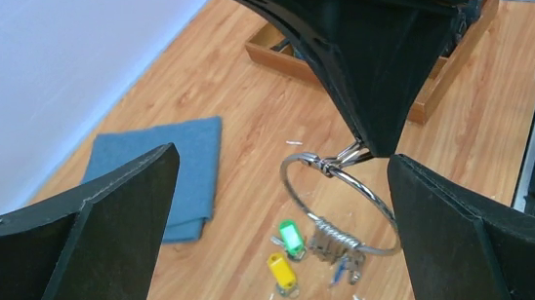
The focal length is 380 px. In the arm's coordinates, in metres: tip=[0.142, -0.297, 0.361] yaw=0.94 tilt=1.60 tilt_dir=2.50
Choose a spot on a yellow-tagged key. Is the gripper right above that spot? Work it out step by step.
Yellow-tagged key: pixel (278, 270)
Where the gripper would land: below the image
Error right in the image ~ -0.113 m
Error up in the image ~ 0.080 m
Image right, in the arm's axes = (cos(yaw), sin(yaw)) = (cos(0.94), sin(0.94)) = (0.590, 0.808)
Image up, in the arm's axes = (-sin(yaw), cos(yaw)) = (-0.808, 0.590)
Move = error right * image right + error up * image up = -0.113 * (0.590, 0.808) + 0.080 * (-0.808, 0.590) = (-0.131, -0.044) m
Goal = tip + move = (0.142, -0.297) + (-0.131, -0.044) = (0.011, -0.341) m
Distance to move = sqrt((-0.131)**2 + (-0.044)**2) = 0.138 m
Lined up (within 0.02 m)? 0.138 >= 0.02, so no
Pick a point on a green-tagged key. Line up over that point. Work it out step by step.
Green-tagged key: pixel (291, 239)
Where the gripper would land: below the image
Error right in the image ~ -0.096 m
Error up in the image ~ 0.117 m
Image right, in the arm's axes = (cos(yaw), sin(yaw)) = (cos(0.94), sin(0.94)) = (0.590, 0.808)
Image up, in the arm's axes = (-sin(yaw), cos(yaw)) = (-0.808, 0.590)
Move = error right * image right + error up * image up = -0.096 * (0.590, 0.808) + 0.117 * (-0.808, 0.590) = (-0.151, -0.009) m
Goal = tip + move = (0.142, -0.297) + (-0.151, -0.009) = (-0.009, -0.306) m
Distance to move = sqrt((-0.151)**2 + (-0.009)**2) = 0.151 m
Lined up before the move (within 0.02 m)? 0.151 >= 0.02, so no
